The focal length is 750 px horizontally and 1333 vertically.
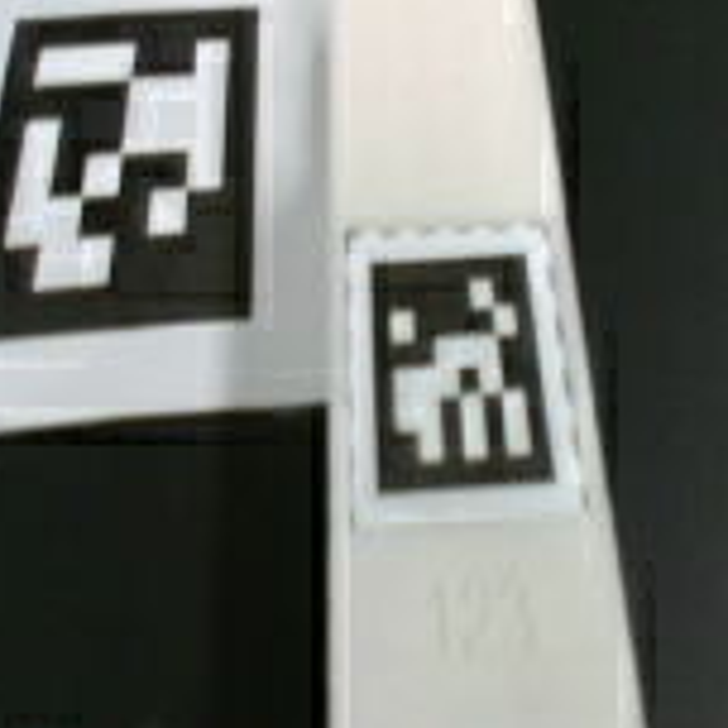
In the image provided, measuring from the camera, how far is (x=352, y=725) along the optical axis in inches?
2.86

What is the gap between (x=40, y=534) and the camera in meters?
0.115

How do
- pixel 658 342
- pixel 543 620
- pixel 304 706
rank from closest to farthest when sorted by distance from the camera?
1. pixel 543 620
2. pixel 304 706
3. pixel 658 342

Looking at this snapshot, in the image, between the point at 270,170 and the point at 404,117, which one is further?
the point at 270,170

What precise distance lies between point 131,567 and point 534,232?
63 millimetres

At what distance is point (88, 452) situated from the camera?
12.0cm

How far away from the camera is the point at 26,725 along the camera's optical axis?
0.105m

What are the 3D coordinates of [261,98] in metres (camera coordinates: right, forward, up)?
(-0.020, 0.148, 0.029)

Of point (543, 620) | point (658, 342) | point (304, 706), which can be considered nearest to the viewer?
point (543, 620)

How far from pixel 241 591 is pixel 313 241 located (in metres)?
0.040

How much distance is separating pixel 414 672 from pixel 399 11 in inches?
1.93

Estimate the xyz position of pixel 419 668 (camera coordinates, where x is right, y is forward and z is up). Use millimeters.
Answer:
(5, 74, -17)

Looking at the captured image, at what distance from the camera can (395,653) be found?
75mm

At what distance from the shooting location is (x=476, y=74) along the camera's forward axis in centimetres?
9.3

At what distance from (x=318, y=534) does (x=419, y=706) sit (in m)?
0.043

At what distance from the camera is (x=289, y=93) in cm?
14.8

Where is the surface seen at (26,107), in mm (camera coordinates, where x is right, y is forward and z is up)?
(-62, 148, 27)

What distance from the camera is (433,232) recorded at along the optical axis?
96 millimetres

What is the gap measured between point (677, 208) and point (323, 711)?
0.276 ft

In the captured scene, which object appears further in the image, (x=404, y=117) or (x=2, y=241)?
(x=2, y=241)

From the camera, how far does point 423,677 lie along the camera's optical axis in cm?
7.4

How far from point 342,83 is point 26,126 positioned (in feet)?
0.253

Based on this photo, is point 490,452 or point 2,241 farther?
point 2,241
